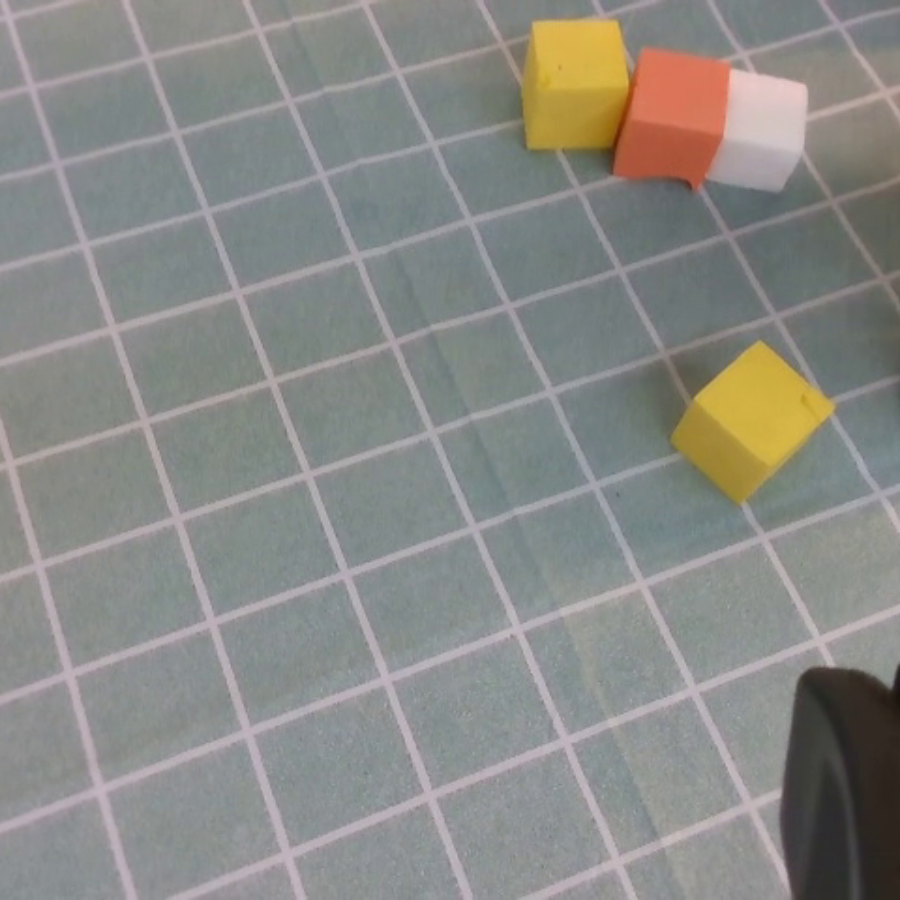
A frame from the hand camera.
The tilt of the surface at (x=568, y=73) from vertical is 87°.
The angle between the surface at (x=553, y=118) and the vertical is 1°.
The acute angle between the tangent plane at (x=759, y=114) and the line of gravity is 83°.
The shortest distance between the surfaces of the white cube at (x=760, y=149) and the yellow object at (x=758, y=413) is 93 millimeters.
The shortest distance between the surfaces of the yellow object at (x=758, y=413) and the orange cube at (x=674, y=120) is 89 millimeters.
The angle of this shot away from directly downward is 25°.
